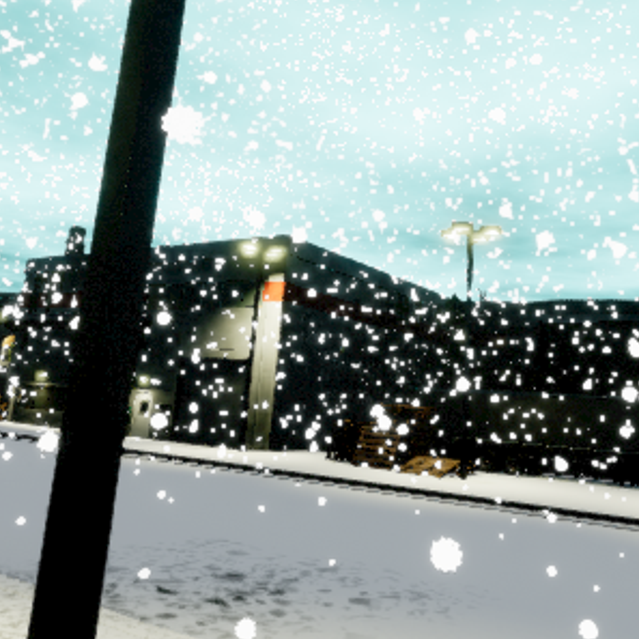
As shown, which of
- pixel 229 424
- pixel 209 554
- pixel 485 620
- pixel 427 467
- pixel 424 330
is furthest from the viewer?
pixel 424 330

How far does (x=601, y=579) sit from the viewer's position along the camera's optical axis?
41.6 feet

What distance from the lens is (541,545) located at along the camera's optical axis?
1574cm

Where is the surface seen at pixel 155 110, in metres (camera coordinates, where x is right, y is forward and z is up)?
(-0.71, 3.00, 0.94)

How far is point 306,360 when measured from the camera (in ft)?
123

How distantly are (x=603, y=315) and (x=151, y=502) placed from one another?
37.8 meters

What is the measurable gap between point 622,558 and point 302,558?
696 centimetres

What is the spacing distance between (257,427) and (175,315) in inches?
356

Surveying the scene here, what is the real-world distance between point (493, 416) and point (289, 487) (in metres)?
15.3

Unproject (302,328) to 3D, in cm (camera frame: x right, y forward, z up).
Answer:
(-79, 3722, -24)

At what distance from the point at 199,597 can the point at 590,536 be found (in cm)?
1109

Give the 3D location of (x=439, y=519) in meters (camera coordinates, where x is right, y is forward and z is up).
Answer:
(3.22, 18.56, -5.09)

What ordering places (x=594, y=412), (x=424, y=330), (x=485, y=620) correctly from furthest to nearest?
(x=424, y=330), (x=594, y=412), (x=485, y=620)

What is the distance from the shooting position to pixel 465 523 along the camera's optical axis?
18105 mm

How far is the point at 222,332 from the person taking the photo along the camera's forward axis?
37.8m

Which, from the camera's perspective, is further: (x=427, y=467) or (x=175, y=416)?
(x=175, y=416)

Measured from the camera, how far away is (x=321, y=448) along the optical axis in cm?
3866

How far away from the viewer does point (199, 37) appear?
12687 millimetres

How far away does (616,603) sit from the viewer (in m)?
11.1

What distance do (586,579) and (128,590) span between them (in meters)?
7.81

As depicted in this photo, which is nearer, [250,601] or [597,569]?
[250,601]

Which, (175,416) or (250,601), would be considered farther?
(175,416)

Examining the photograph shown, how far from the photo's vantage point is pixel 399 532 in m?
16.3
